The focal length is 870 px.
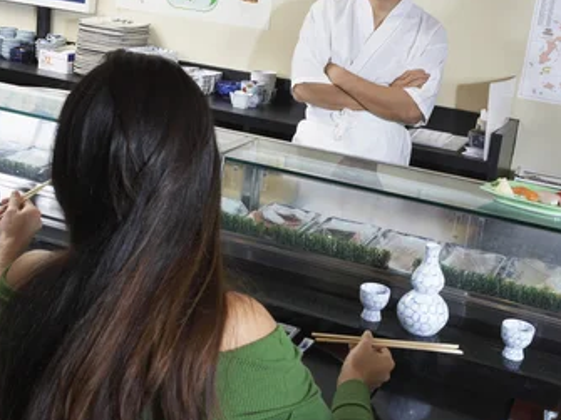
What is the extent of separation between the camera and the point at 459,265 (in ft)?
6.48

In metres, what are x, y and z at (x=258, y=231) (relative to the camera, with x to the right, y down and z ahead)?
(-0.05, 0.05, 2.10)

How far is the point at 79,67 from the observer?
4294 millimetres

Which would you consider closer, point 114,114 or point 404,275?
point 114,114

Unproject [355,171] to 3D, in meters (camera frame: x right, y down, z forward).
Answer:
(0.18, -0.09, 2.10)

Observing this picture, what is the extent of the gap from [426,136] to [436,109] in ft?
0.66

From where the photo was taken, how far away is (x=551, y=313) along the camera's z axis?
1908mm

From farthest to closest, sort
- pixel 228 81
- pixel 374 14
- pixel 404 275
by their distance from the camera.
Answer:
1. pixel 228 81
2. pixel 374 14
3. pixel 404 275

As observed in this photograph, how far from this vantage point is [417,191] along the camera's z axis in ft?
6.47

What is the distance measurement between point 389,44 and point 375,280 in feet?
5.15

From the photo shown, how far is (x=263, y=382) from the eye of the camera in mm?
1200

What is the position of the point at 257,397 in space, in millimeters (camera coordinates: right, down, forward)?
(-33, 255, 1199)

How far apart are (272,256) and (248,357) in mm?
906

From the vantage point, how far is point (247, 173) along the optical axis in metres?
2.06

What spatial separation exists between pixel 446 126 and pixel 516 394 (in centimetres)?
235

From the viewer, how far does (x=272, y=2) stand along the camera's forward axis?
4.22 m

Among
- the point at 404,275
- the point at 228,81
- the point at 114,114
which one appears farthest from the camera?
the point at 228,81

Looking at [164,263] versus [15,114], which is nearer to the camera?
[164,263]

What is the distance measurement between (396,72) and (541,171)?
3.20 ft

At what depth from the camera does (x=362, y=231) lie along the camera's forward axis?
2043 millimetres

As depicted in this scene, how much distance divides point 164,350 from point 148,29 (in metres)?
3.53

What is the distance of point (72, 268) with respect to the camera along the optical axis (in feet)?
3.78
